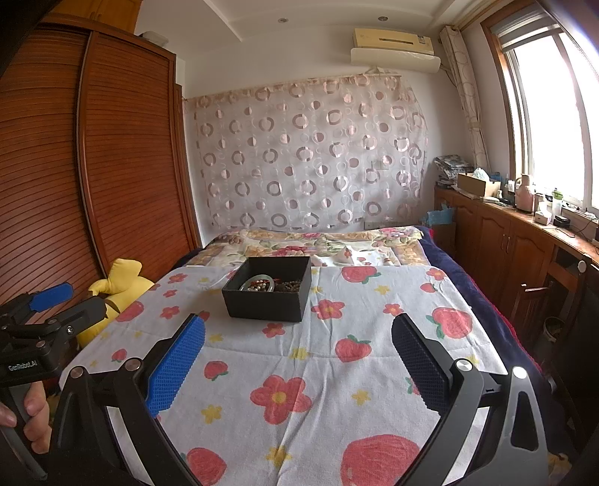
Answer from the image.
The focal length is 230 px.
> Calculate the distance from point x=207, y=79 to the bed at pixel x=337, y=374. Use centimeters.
263 centimetres.
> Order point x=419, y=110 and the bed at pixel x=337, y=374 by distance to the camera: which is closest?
The bed at pixel x=337, y=374.
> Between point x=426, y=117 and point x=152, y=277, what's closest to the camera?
Point x=152, y=277.
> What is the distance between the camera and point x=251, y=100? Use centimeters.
181 centimetres.
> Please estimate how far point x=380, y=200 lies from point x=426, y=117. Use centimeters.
99 centimetres.
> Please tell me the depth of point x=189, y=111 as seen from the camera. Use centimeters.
187 centimetres.
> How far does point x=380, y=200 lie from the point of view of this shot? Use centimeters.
203 centimetres.
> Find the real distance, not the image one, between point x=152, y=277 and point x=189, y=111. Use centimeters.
185 centimetres.
